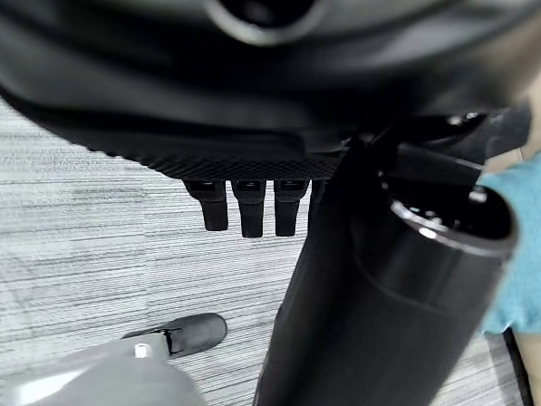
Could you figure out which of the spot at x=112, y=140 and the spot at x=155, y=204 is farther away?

spot at x=155, y=204

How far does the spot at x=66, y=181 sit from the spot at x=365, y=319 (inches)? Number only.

26.1

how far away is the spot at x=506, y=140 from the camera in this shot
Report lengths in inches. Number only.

2.5

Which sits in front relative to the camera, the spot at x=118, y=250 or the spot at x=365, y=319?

spot at x=365, y=319

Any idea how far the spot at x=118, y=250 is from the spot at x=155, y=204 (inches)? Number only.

4.5

